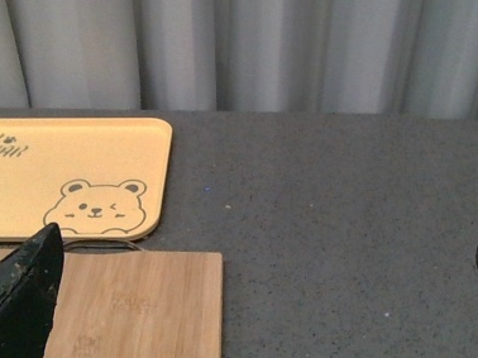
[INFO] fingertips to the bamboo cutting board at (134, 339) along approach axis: 174 mm
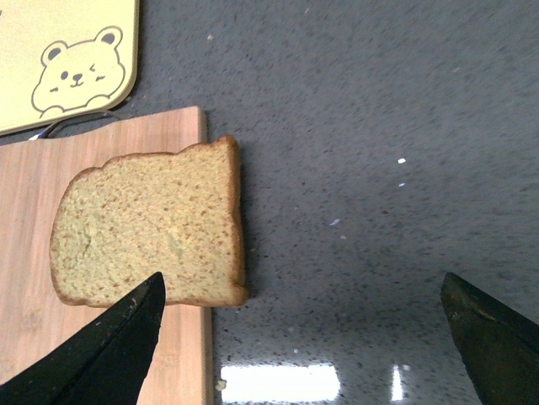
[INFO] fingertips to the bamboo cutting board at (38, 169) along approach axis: 194 mm
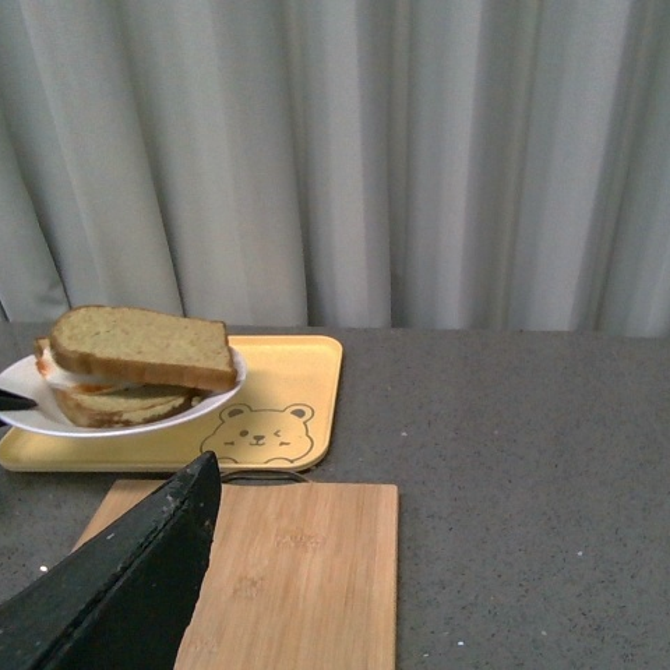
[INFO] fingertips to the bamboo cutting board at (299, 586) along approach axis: 168 mm
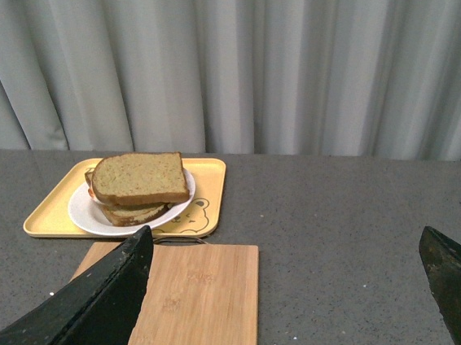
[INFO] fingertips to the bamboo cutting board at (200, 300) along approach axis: 175 mm
